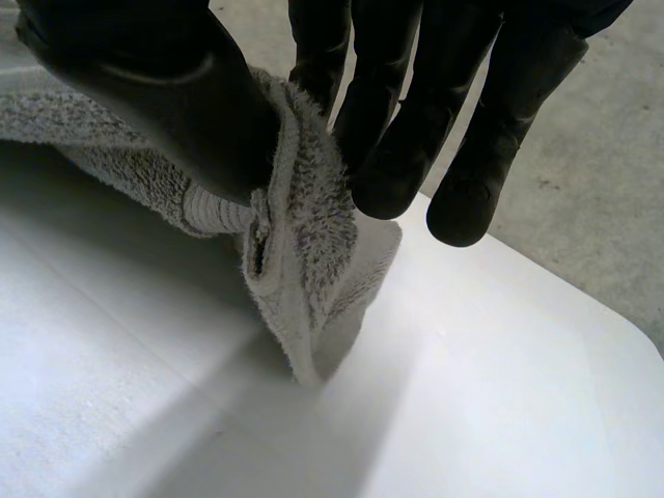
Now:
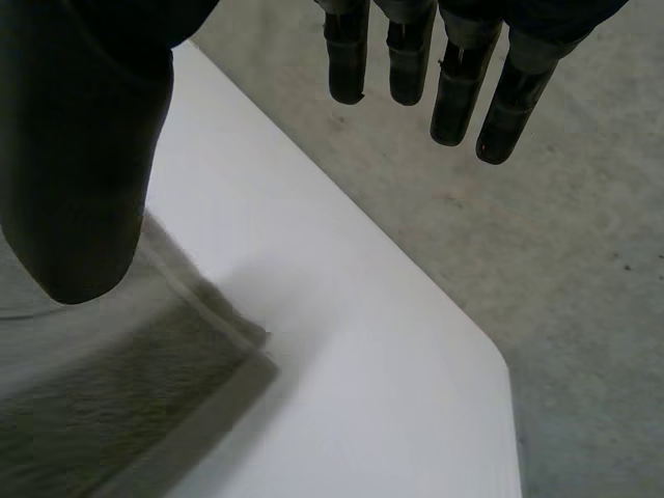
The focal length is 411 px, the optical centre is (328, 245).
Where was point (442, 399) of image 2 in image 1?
[601, 375]
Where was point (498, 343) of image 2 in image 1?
[632, 320]
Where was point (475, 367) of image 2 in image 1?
[619, 344]
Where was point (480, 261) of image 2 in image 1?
[592, 238]
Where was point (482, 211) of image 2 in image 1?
[582, 186]
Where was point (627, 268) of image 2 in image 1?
out of view
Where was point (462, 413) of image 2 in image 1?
[625, 388]
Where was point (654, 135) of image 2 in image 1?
out of view
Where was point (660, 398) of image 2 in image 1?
out of view
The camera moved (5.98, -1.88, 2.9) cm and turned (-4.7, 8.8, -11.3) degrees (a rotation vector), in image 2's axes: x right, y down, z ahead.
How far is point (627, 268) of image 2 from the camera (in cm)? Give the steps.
In image 1: out of view, so can't triangulate
Estimated depth ≈ 54.6 cm
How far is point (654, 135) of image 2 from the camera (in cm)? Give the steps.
In image 1: out of view, so can't triangulate
Estimated depth ≈ 49.4 cm
